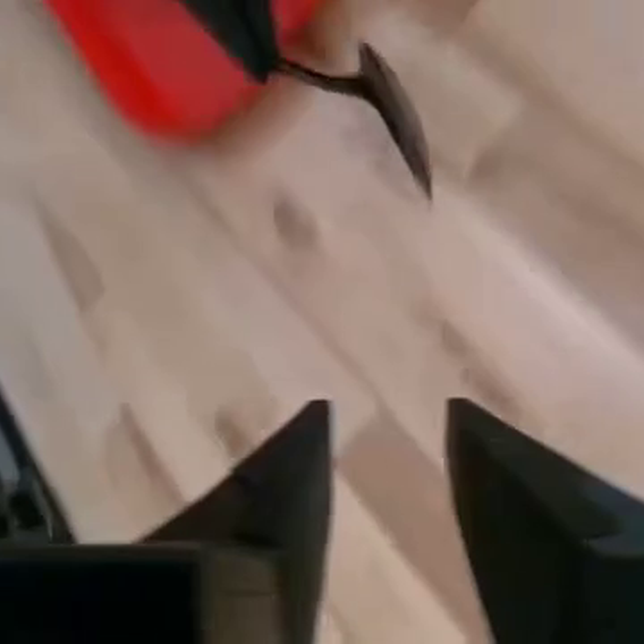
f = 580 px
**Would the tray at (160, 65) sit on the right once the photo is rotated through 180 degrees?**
Yes.

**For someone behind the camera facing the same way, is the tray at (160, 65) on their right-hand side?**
No.

